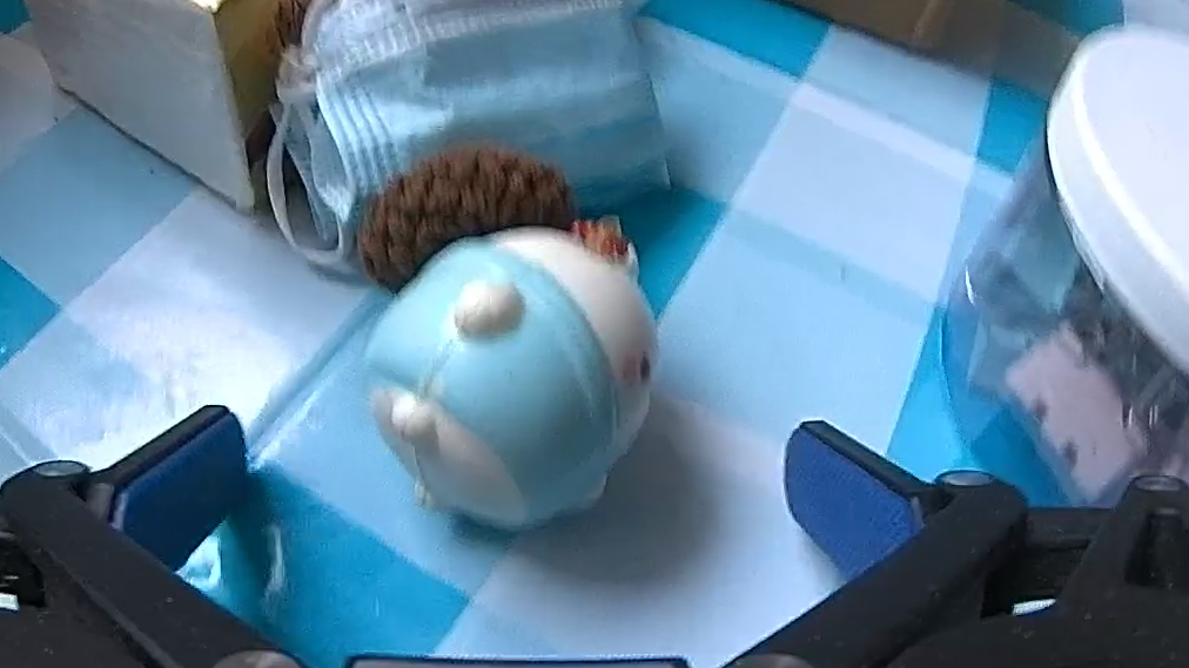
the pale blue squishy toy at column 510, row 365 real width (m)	0.044
